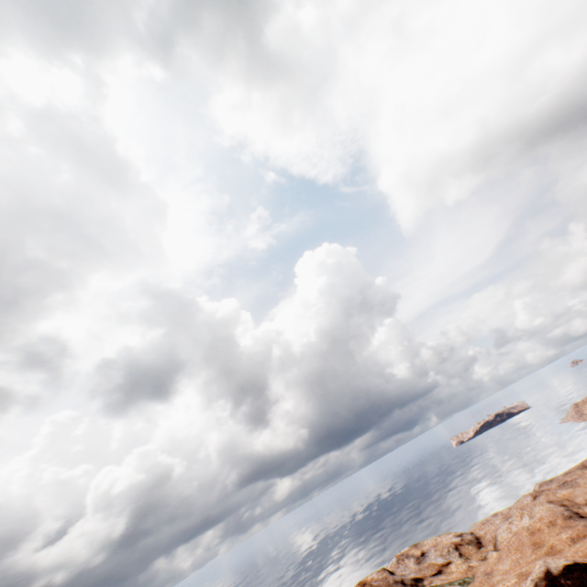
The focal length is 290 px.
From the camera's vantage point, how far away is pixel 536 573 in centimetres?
1386

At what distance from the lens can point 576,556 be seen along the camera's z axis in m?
17.8

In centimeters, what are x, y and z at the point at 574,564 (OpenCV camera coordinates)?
(1359, 1310, 1419)

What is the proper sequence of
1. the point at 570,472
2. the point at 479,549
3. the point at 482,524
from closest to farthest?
the point at 479,549, the point at 482,524, the point at 570,472

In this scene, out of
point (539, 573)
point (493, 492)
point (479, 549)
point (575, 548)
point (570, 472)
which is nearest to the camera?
point (539, 573)

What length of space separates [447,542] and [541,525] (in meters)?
11.4

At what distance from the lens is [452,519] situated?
76.1 metres

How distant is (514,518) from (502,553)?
889cm

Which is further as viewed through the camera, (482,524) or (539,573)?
(482,524)

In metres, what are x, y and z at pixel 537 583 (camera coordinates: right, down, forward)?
(11.13, 13.27, 13.41)

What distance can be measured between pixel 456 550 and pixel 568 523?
39.5ft

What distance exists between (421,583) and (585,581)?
64.1ft

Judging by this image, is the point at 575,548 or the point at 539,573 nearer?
the point at 539,573

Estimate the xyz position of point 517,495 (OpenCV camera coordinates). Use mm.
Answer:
(53102, 47890, 69500)

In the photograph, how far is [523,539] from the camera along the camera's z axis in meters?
27.2

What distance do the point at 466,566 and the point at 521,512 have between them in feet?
36.2

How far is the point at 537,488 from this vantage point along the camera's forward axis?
42219mm

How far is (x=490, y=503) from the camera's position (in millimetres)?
73500

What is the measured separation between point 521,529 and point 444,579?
350 inches

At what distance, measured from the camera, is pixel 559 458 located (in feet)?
253

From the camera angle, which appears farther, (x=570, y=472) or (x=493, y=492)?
(x=493, y=492)

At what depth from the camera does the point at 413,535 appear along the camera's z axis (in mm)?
79812

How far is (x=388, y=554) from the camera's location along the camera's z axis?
251 ft
